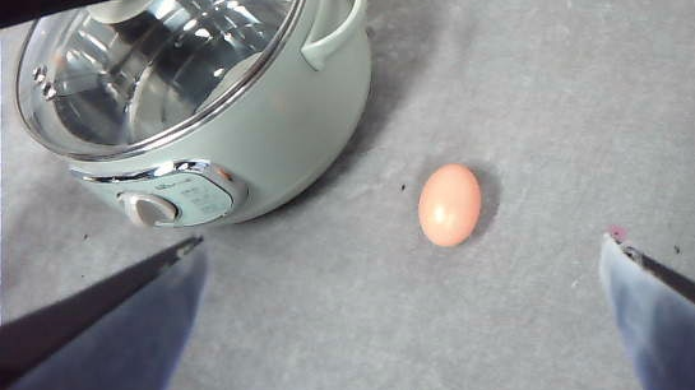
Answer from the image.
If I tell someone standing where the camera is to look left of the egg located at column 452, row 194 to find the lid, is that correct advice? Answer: yes
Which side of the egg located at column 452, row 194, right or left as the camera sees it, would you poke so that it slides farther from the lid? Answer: left
